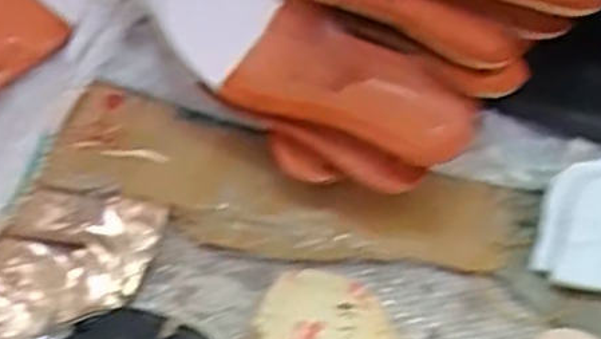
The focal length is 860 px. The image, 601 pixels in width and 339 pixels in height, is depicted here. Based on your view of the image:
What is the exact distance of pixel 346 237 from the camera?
0.561 meters

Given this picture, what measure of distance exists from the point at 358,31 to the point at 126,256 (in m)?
0.225

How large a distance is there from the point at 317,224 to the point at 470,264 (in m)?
0.103

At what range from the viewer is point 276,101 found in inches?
22.79

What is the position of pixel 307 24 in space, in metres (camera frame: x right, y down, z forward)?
(0.005, -0.103, 0.615)

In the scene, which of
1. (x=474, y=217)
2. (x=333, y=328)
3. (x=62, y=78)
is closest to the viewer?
(x=333, y=328)

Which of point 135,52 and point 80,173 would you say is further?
point 135,52

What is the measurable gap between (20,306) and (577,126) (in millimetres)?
399

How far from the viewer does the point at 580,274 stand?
527mm

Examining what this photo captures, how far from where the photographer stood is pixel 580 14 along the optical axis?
1.924ft

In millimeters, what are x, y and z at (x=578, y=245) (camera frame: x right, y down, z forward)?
(174, 48, 533)

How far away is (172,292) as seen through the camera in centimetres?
54.8

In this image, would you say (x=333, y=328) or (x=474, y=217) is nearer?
(x=333, y=328)

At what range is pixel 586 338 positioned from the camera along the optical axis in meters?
0.499

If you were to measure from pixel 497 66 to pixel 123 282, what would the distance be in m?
0.285

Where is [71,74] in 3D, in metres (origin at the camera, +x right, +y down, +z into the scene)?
(-0.181, -0.075, 0.681)

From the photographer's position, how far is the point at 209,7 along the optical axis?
650mm

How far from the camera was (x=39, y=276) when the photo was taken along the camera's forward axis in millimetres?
562

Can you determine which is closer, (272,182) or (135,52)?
(272,182)

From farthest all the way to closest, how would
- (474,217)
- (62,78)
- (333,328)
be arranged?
(62,78), (474,217), (333,328)

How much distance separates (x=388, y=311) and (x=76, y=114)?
11.28 inches

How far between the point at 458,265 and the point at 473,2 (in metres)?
0.188

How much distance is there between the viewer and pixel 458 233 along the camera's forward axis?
56.3 centimetres
